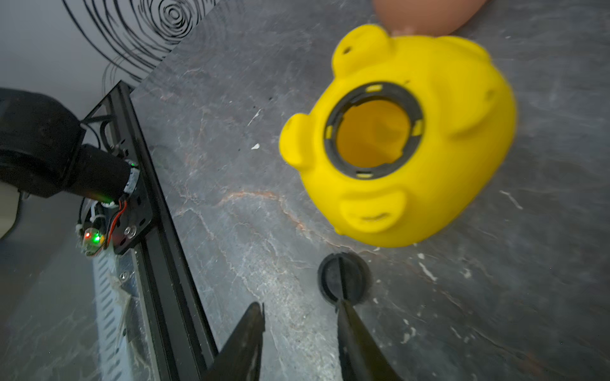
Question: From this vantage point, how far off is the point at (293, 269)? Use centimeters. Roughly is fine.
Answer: About 19 centimeters

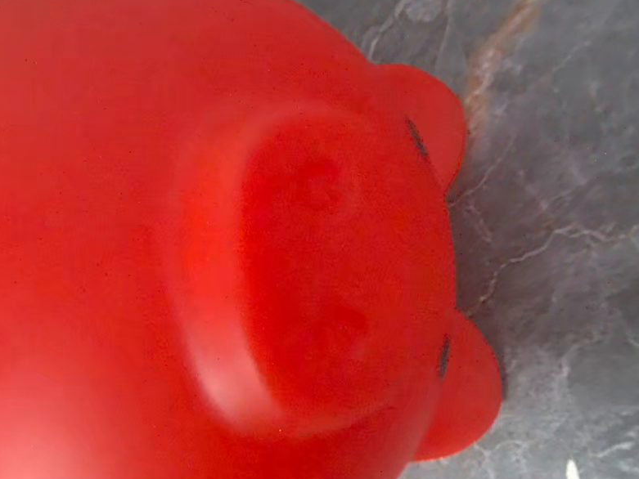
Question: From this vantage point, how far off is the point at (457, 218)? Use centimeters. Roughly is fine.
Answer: About 13 centimeters

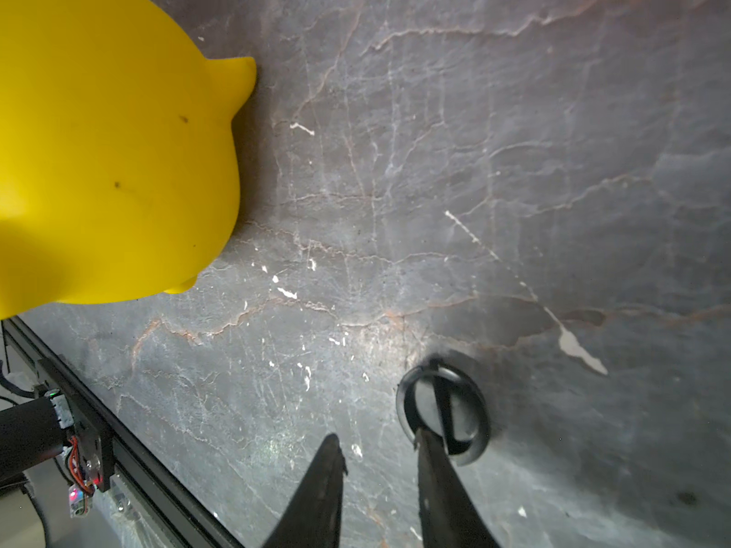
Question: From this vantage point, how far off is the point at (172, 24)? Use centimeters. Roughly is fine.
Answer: About 12 centimeters

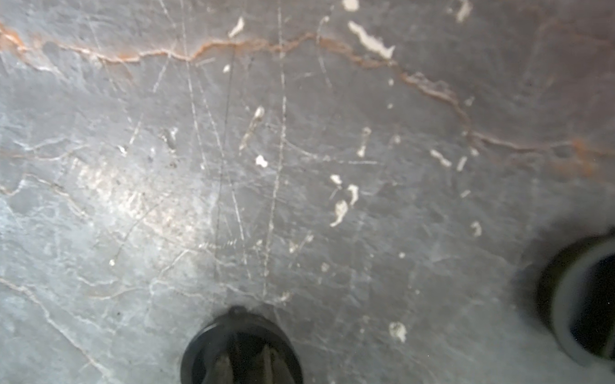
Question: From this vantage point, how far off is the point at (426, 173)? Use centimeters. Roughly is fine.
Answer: About 9 centimeters

